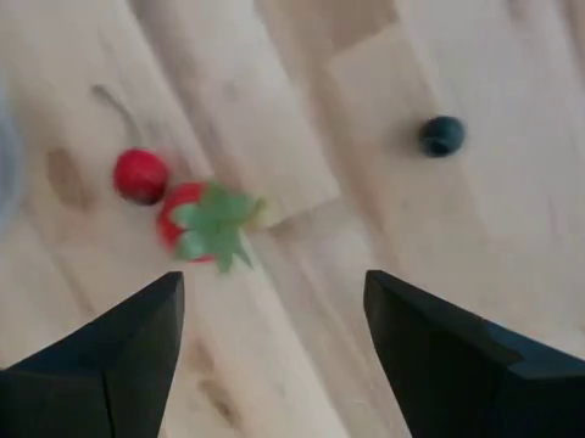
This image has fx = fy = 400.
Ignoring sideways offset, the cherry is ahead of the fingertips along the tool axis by 2.2 inches.
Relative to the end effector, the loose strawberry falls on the left.
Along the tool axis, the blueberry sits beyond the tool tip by 1.7 inches.
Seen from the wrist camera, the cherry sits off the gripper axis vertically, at 0.7 inches up.
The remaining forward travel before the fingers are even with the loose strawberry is 1.3 inches.
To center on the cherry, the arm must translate left.
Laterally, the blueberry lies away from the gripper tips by 2.3 inches to the right.
